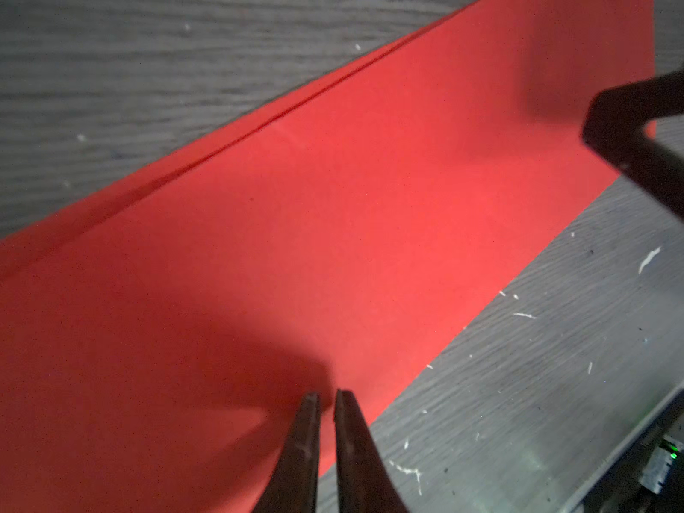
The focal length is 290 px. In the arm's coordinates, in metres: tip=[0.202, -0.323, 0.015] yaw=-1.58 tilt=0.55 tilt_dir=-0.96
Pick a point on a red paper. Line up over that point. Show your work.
Red paper: pixel (116, 351)
Spot straight below the gripper: (321, 409)
Gap right in the picture ≈ -0.053 m
Gap up in the picture ≈ 0.032 m
Picture right, in the arm's axes = (cos(yaw), sin(yaw)) = (cos(-1.58), sin(-1.58)) = (-0.009, -1.000)
Picture up, in the arm's axes = (-sin(yaw), cos(yaw)) = (1.000, -0.009)
Move = gap right × picture right + gap up × picture up = -0.053 × (-0.009, -1.000) + 0.032 × (1.000, -0.009) = (0.032, 0.053) m
Goal = tip + move = (0.202, -0.323) + (0.032, 0.053) = (0.234, -0.270) m
Length of the move = √(0.032² + 0.053²) = 0.062 m
Already lined up (within 0.02 m)? 0.062 ≥ 0.02, so no
